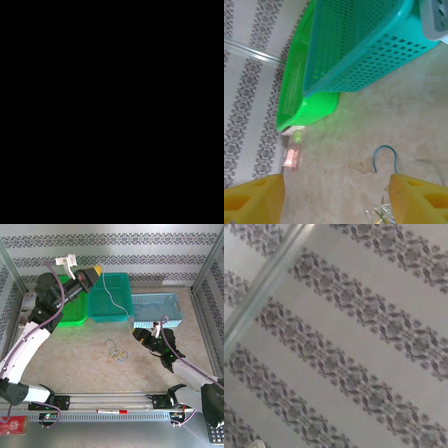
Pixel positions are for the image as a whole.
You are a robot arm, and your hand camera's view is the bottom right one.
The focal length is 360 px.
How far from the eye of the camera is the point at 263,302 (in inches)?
32.62

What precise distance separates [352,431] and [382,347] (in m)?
0.18

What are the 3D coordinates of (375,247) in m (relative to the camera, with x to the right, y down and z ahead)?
(0.077, -0.180, 0.775)

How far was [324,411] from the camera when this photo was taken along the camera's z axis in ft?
2.49

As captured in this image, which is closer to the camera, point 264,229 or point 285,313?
point 264,229

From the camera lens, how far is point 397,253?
0.76m

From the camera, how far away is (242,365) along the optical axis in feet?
2.72

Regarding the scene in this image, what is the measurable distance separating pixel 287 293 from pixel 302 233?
13.4 centimetres

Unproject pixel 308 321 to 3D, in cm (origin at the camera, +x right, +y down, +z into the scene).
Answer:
(-6.1, -3.2, 79.6)

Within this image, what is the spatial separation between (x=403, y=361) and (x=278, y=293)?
0.31 m

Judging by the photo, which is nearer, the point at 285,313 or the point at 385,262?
the point at 385,262

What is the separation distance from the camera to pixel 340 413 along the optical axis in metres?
0.75

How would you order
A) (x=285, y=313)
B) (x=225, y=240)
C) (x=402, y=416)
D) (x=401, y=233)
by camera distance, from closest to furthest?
(x=225, y=240) < (x=402, y=416) < (x=401, y=233) < (x=285, y=313)

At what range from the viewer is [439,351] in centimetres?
71.3

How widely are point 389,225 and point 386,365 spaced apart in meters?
0.28

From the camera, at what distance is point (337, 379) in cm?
76.0

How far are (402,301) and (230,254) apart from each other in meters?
0.35

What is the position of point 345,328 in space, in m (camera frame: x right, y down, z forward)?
(0.017, -0.015, 0.770)

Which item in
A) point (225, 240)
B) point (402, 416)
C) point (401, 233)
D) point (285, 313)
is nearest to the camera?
point (225, 240)

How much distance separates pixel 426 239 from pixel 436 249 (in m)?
0.03

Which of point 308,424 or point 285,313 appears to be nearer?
point 308,424

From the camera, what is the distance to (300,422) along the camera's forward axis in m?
0.77

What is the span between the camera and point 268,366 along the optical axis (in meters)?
0.81
